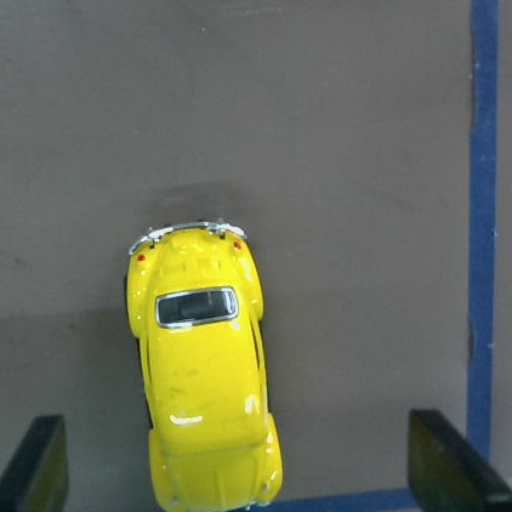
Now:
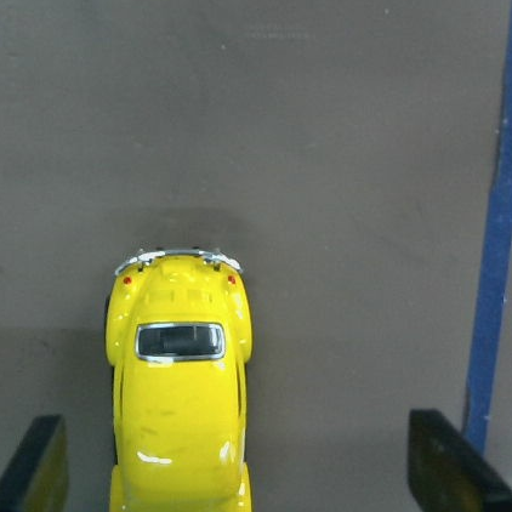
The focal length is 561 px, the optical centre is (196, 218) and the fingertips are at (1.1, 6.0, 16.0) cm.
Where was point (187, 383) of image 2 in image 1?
[207, 344]
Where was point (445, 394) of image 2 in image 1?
[450, 330]
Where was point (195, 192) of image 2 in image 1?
[194, 168]
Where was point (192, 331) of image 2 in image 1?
[206, 297]
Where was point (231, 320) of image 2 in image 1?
[241, 283]
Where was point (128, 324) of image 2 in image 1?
[146, 297]
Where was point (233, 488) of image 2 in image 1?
[261, 436]
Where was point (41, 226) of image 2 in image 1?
[55, 218]
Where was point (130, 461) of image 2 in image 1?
[164, 421]
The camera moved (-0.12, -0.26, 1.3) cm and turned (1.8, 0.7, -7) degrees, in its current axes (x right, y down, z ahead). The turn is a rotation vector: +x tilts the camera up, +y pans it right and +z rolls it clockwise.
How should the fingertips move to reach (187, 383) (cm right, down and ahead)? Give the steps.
In image 1: (207, 344)
Lens distortion: small
With the camera's turn undone = (207, 344) rotated by (-1.8, -0.7, 7) degrees = (184, 363)
Disparity in y = 363 − 383 = -20 px
Pixels from centre = 363 − 218 = 145 px
Depth = (focal length × move down − pixels from centre × move ahead) ÷ disparity = (561 × (-0.26) − 145 × 1.3) ÷ (-20) = (-145.86 − 188.5) ÷ (-20) = -334.36 ÷ (-20) = 16.7 cm
Right of the camera = (x − centre x) × depth ÷ focal length = (187 − 196) × 16.7 ÷ 561 = -0.3 cm
Down from the camera = (y − centre y) × depth ÷ focal length = (383 − 218) × 16.7 ÷ 561 = 4.9 cm
From the fingertips = (right, down, depth) − fingertips = (-0.3, 4.9, 16.7) − (1.1, 6.0, 16.0) = (-1.4, -1.1, 0.7) cm
Between the fingers? maybe
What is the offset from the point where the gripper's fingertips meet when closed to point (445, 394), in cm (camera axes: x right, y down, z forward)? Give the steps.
In image 1: (450, 330)
Lens distortion: small
With the camera's turn undone = (450, 330) rotated by (-1.8, -0.7, 7) degrees = (427, 378)
Disparity in x = 427 − 445 = -18 px
Pixels from centre = 427 − 196 = 231 px
Depth = (focal length × move right − pixels from centre × move ahead) ÷ disparity = (561 × (-0.12) − 231 × 1.3) ÷ (-18) = (-67.32 − 300.3) ÷ (-18) = -367.62 ÷ (-18) = 20.4 cm
Right of the camera = (x − centre x) × depth ÷ focal length = (445 − 196) × 20.4 ÷ 561 = 9.1 cm
Down from the camera = (y − centre y) × depth ÷ focal length = (394 − 218) × 20.4 ÷ 561 = 6.4 cm
From the fingertips = (right, down, depth) − fingertips = (9.1, 6.4, 20.4) − (1.1, 6.0, 16.0) = (8.0, 0.4, 4.4) cm
Between the fingers? no
